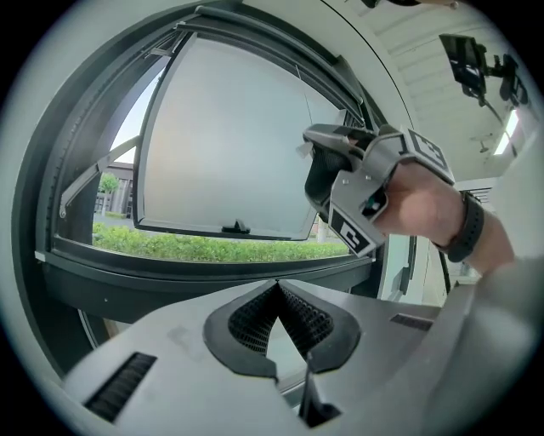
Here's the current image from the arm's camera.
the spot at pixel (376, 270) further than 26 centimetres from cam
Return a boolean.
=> true
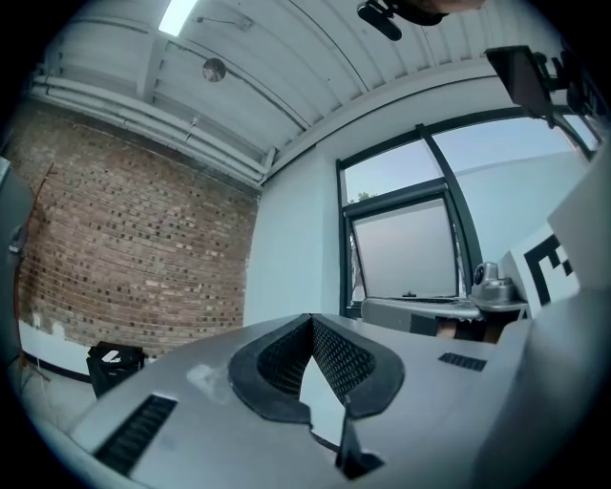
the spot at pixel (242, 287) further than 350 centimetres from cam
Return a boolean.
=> false
